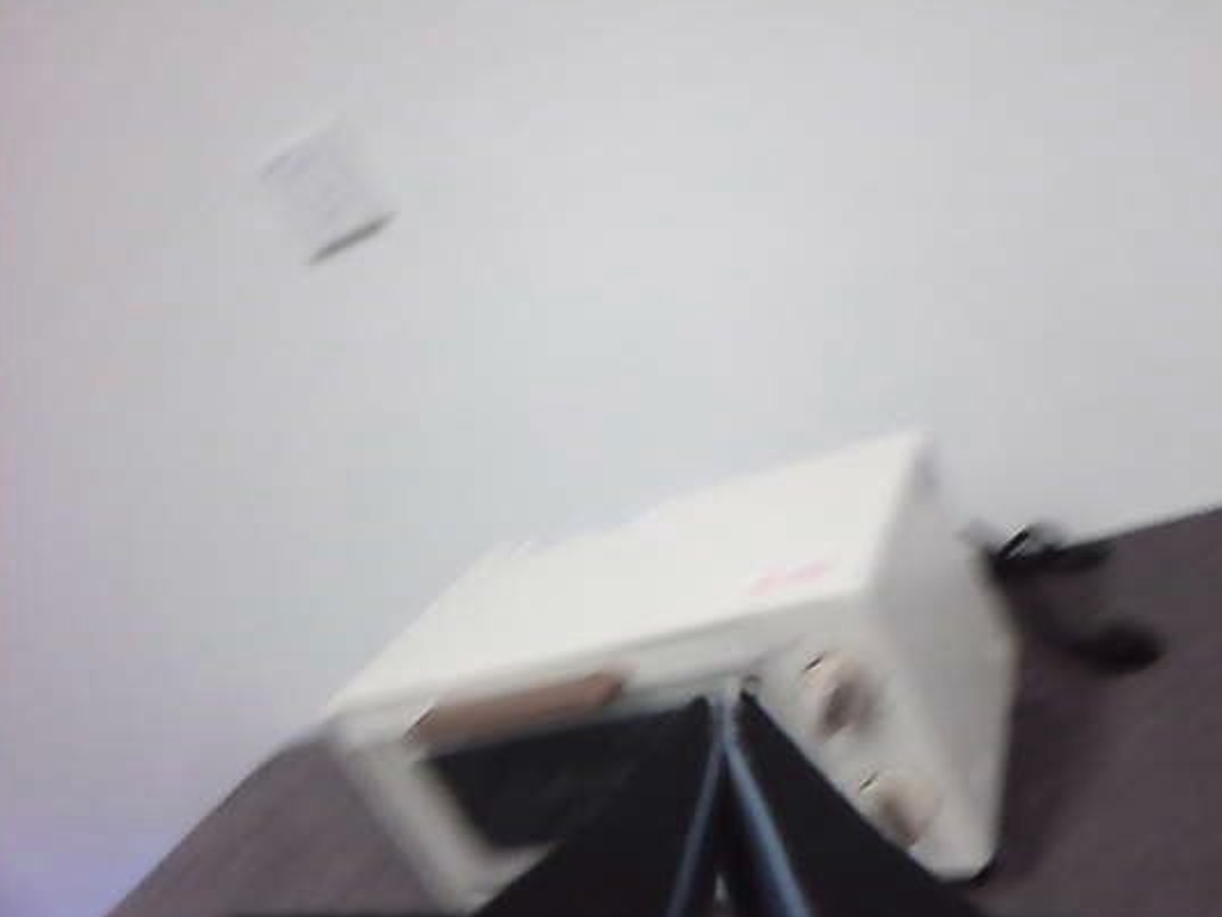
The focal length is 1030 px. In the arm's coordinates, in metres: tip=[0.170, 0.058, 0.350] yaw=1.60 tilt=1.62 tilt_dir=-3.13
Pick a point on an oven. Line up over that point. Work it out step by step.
Oven: pixel (688, 663)
Spot straight below the gripper: below the image
Offset right in the image ~ -0.076 m
Offset up in the image ~ 0.360 m
Image right, in the arm's axes = (cos(yaw), sin(yaw)) = (cos(1.60), sin(1.60)) = (-0.029, 1.000)
Image up, in the arm's axes = (-sin(yaw), cos(yaw)) = (-1.000, -0.029)
Move = offset right * image right + offset up * image up = -0.076 * (-0.029, 1.000) + 0.360 * (-1.000, -0.029) = (-0.358, -0.086) m
New position = tip + move = (0.170, 0.058) + (-0.358, -0.086) = (-0.188, -0.028) m
Length of the move = sqrt((-0.358)**2 + (-0.086)**2) = 0.368 m
Already lined up (within 0.02 m)? 0.368 >= 0.02, so no
